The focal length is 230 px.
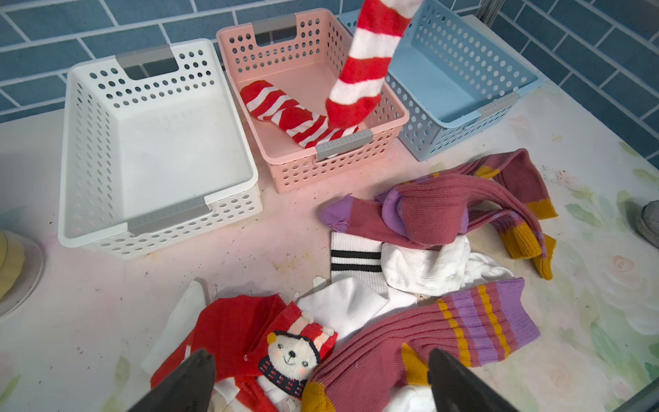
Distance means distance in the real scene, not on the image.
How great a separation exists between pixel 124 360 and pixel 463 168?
0.523 m

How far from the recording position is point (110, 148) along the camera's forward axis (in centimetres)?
36.2

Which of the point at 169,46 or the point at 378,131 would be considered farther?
the point at 169,46

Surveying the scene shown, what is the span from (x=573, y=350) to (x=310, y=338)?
329 millimetres

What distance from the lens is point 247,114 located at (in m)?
0.310

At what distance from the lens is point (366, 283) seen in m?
0.295

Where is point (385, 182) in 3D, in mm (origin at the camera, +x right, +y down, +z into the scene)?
(103, -58, 373)

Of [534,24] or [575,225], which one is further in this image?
[534,24]

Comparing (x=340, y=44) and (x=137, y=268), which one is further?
(x=340, y=44)

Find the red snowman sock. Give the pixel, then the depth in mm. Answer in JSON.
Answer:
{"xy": [289, 353], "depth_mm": 244}

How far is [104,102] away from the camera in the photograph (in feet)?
1.266

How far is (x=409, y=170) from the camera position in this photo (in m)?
0.384

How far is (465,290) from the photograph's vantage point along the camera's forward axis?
0.962ft

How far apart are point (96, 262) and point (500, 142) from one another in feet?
2.175

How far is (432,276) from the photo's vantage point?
11.79 inches

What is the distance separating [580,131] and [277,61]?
23.79 inches

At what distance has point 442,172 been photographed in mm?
384

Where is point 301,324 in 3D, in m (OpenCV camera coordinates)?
(-0.021, 0.100, 0.238)
